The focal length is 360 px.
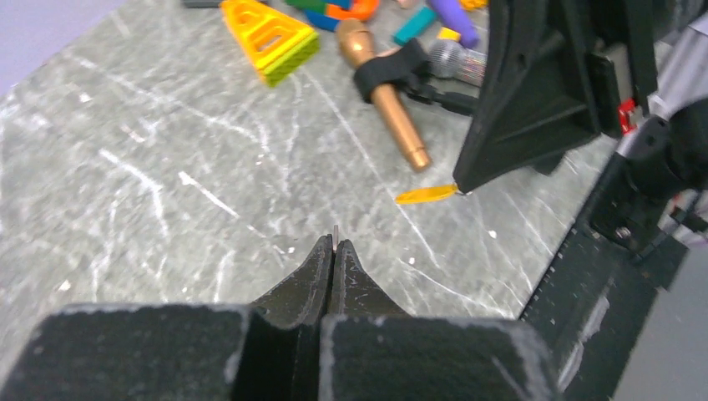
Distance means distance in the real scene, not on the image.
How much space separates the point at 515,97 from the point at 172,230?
0.396 metres

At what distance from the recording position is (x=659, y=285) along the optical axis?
419 mm

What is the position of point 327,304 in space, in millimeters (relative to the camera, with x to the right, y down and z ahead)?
(-6, 24, 83)

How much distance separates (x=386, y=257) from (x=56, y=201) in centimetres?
40.9

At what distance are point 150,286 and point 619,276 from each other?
54.6 cm

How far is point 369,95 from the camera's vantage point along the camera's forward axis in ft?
1.549

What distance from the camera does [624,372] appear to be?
0.389 m

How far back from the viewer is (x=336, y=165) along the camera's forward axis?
46.3 cm

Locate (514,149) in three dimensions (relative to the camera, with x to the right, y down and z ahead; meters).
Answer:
(0.095, -0.031, 0.210)

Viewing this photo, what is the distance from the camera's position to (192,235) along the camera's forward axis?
0.428 metres

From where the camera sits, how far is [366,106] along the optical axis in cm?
49.2

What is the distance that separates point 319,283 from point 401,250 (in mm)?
343

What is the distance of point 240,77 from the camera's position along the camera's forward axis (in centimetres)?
50.3

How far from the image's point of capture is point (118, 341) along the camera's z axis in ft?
0.107

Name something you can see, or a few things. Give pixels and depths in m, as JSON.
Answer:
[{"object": "gold toy microphone", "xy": [392, 117], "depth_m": 0.453}, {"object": "yellow triangle", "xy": [267, 38], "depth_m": 0.500}]

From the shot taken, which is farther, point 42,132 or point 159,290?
point 42,132

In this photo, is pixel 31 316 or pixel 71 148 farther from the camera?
pixel 71 148
